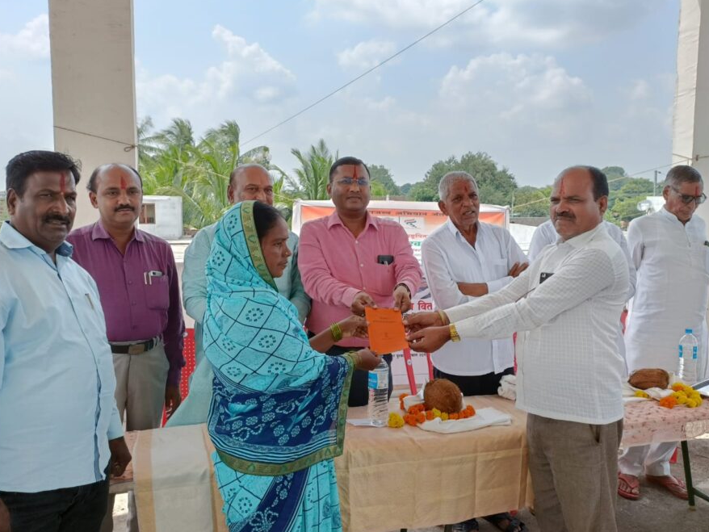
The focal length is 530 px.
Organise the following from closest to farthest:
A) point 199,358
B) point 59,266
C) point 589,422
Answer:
point 59,266 → point 589,422 → point 199,358

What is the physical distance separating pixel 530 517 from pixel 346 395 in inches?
95.8

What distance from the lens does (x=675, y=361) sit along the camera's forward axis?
13.4 ft

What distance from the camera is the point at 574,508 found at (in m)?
2.39

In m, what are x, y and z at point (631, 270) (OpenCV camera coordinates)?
(2.17, 0.04, 4.03)

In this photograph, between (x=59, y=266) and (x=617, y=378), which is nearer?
(x=59, y=266)

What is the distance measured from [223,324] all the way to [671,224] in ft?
12.4

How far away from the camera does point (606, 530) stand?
244 centimetres

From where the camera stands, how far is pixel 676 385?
3283 mm

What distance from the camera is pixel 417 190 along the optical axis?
122 ft

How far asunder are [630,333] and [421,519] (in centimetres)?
272

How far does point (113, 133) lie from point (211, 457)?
355 cm

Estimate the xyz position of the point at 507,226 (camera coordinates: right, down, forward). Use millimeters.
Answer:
(2073, -536, 7021)

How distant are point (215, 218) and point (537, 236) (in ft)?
49.7

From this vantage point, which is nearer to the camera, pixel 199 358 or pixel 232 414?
pixel 232 414

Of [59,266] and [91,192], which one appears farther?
[91,192]

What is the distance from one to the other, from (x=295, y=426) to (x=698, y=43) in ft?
24.0

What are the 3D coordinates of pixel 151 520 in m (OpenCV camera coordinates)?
(-0.84, 1.06, 2.25)

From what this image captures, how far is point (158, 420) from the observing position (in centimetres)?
316

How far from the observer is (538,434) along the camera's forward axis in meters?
2.51

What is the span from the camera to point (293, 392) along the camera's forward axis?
6.46ft

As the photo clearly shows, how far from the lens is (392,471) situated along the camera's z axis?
98.3 inches

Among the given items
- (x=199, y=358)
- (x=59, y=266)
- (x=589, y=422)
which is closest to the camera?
(x=59, y=266)
